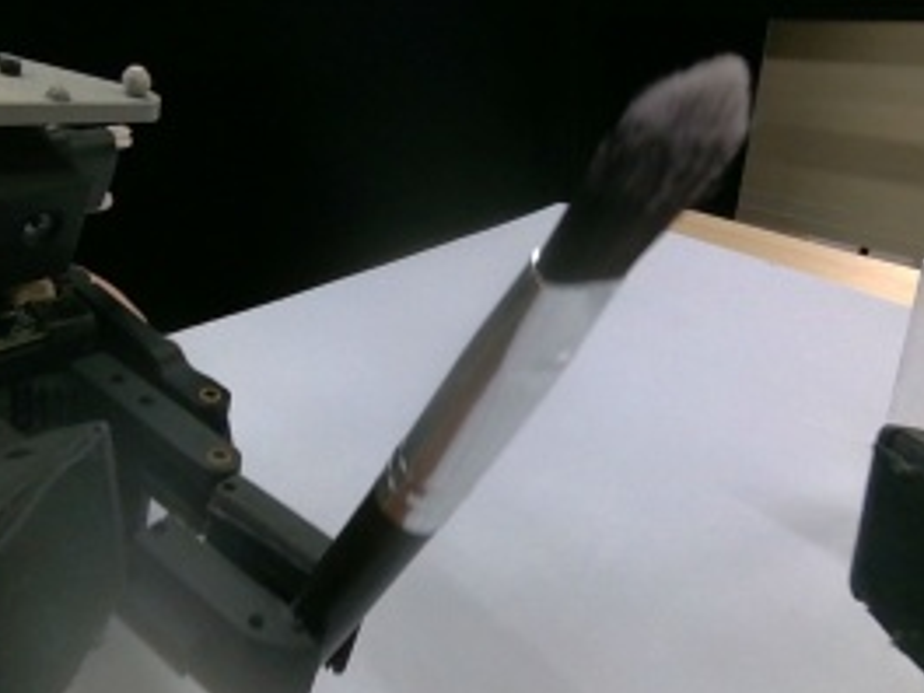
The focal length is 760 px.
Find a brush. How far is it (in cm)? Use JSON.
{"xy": [523, 344], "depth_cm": 8.8}
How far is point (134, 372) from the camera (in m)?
0.18
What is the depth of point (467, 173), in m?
1.01
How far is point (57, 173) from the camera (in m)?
0.15
